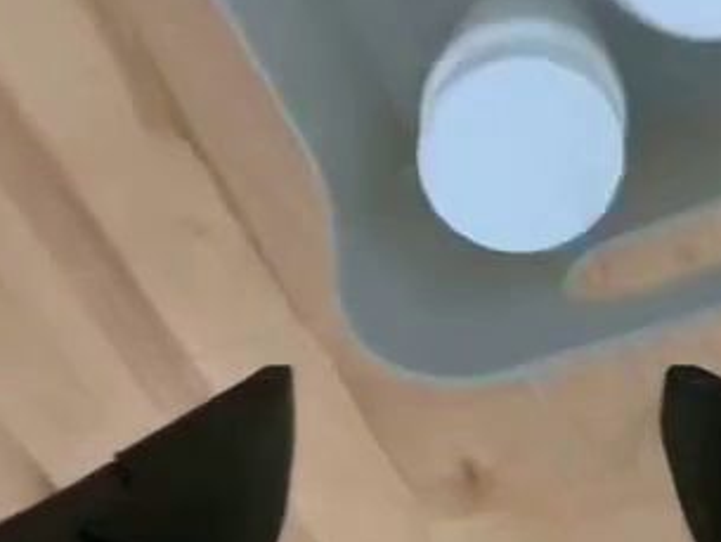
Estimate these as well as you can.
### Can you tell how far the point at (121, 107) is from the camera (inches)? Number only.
9.0

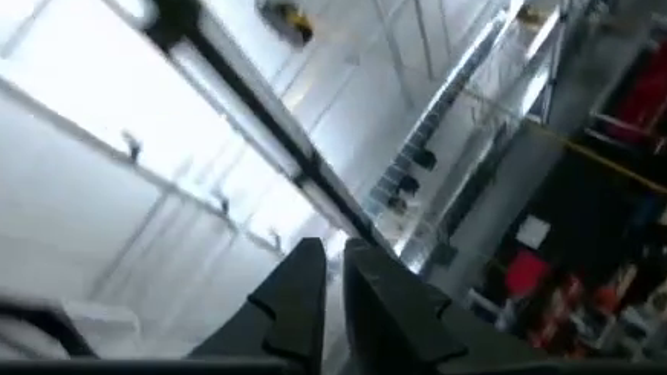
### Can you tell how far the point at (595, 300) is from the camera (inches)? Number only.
86.2

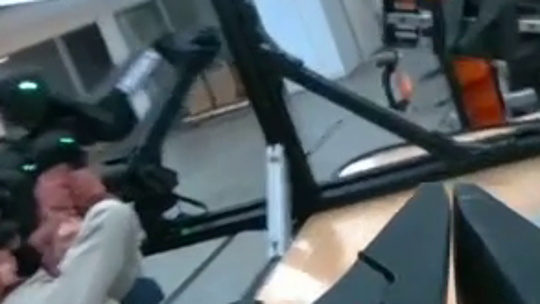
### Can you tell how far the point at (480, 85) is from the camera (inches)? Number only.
98.5

